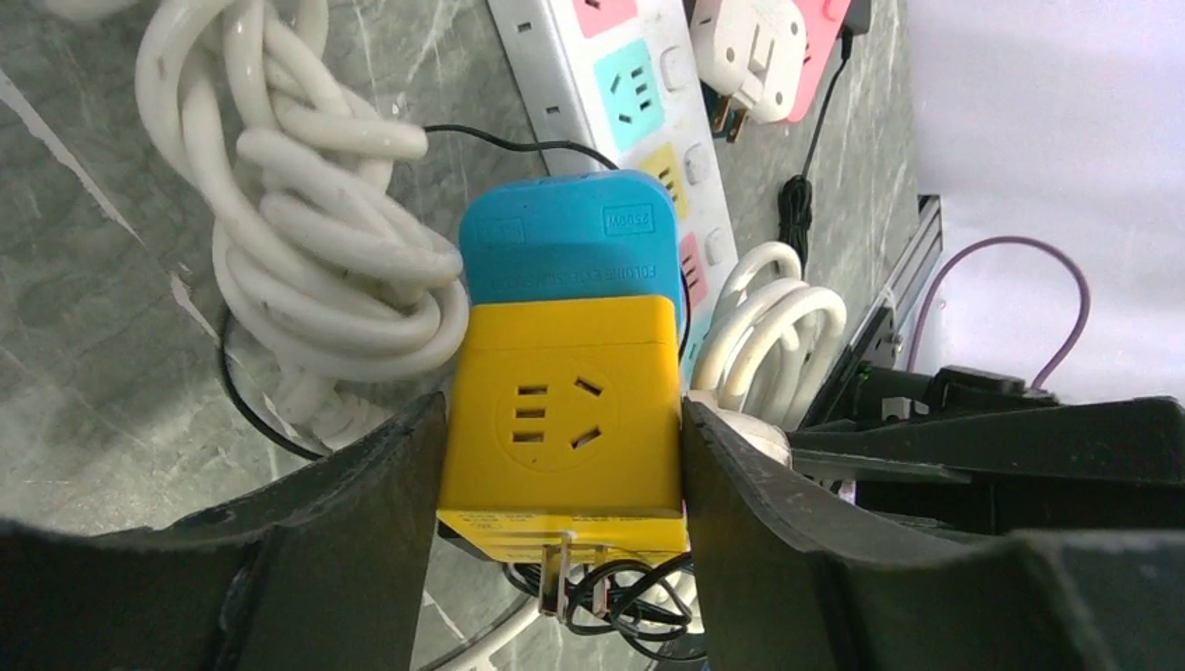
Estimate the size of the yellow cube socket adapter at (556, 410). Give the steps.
Actual size: about 6.4 cm
Edges: (551, 300), (564, 562)
Size in pixels = sqrt((564 - 551)^2 + (562 - 300)^2) = 262 px
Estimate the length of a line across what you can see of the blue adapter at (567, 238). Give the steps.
Actual size: about 6.0 cm
Edges: (460, 226), (676, 251)
Size in pixels = sqrt((676 - 460)^2 + (251 - 226)^2) = 217 px
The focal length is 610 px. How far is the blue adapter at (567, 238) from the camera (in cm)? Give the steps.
Distance = focal length * actual size / size in pixels = 610 * 6.0 / 217 = 16.9 cm
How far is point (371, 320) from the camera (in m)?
0.127
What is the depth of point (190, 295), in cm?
16.0
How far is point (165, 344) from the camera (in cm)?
15.8
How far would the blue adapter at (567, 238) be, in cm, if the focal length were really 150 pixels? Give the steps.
Distance = focal length * actual size / size in pixels = 150 * 6.0 / 217 = 4.1 cm
